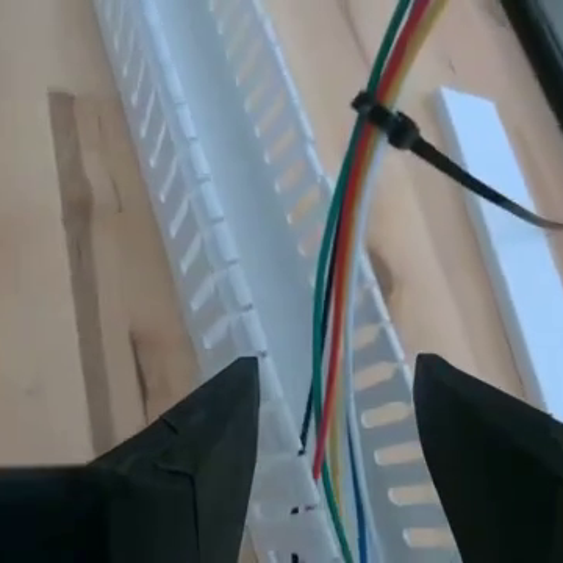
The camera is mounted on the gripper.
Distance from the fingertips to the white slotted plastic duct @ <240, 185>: 5 inches.
